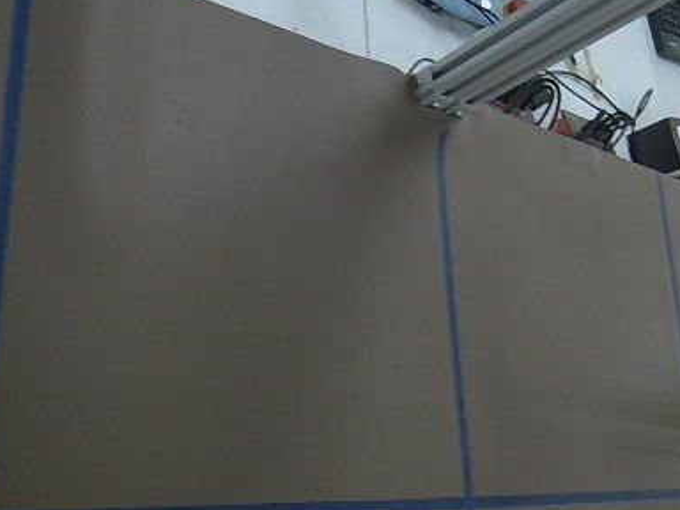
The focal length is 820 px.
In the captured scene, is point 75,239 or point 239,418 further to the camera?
point 239,418

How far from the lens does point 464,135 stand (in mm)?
821

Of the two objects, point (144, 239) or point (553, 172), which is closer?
point (144, 239)

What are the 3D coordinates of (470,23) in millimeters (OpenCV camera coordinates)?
(162, -288, 1030)

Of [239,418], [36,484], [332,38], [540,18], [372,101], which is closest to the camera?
[36,484]

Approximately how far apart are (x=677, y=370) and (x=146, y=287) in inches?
26.16

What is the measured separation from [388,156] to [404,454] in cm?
26.4

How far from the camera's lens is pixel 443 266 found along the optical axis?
75.0 cm

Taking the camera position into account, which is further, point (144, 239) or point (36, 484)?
point (144, 239)

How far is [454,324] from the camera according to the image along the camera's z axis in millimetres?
737

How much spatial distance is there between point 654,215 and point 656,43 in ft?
1.633

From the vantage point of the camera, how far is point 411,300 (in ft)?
2.335

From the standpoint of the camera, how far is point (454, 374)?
71.9cm

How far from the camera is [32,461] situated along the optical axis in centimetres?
48.0

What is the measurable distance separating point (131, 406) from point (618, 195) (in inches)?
26.27

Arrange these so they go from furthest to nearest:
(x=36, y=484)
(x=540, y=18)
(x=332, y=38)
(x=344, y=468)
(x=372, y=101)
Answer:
(x=332, y=38) > (x=372, y=101) > (x=540, y=18) > (x=344, y=468) > (x=36, y=484)

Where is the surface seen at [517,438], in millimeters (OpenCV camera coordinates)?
(162, 167, 747)

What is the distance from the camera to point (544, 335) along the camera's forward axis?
32.01 inches

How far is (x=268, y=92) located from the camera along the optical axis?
67.5cm

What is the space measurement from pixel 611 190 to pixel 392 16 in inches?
12.94

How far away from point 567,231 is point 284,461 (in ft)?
1.480

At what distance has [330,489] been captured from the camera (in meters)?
0.605

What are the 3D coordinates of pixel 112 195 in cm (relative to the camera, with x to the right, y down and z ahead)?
(-15.5, -4.0, 56.2)
